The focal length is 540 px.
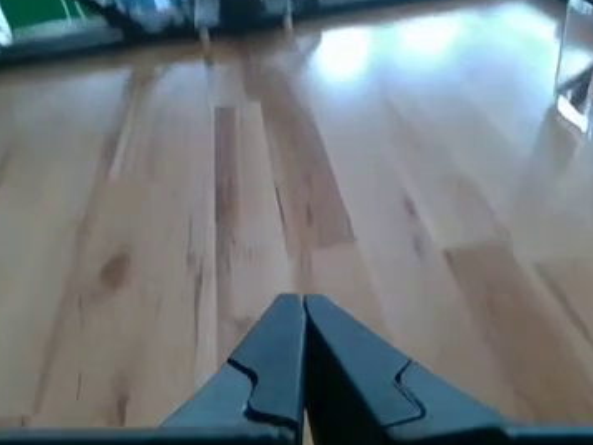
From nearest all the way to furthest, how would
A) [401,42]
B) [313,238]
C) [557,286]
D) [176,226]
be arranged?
[557,286]
[313,238]
[176,226]
[401,42]

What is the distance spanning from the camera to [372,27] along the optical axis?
2.133ft

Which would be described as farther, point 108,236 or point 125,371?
point 108,236

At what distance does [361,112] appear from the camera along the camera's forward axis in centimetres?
47.8

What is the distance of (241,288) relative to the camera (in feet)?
1.028

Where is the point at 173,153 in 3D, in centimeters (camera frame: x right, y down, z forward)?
(-10.5, -5.8, 45.1)

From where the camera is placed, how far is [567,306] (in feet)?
0.928

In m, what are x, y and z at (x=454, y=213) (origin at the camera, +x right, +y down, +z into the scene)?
(0.099, -0.006, 0.351)

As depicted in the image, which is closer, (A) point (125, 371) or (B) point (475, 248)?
(A) point (125, 371)

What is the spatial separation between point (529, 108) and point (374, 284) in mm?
241

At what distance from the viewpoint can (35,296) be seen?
1.061 feet

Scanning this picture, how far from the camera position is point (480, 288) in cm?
29.7

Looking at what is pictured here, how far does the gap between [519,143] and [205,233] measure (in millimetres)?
240

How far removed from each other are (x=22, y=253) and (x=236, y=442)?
374mm

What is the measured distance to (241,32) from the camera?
688 millimetres

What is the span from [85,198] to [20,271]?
0.084 m

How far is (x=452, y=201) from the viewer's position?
14.22 inches

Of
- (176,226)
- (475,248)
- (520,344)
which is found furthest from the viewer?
(176,226)

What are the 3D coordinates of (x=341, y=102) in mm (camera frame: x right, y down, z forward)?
(40, -110, 497)

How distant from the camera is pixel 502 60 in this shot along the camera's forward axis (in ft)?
1.751

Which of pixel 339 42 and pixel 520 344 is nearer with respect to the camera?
pixel 520 344

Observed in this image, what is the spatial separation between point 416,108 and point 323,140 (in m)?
0.091

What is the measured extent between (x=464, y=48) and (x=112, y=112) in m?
0.365
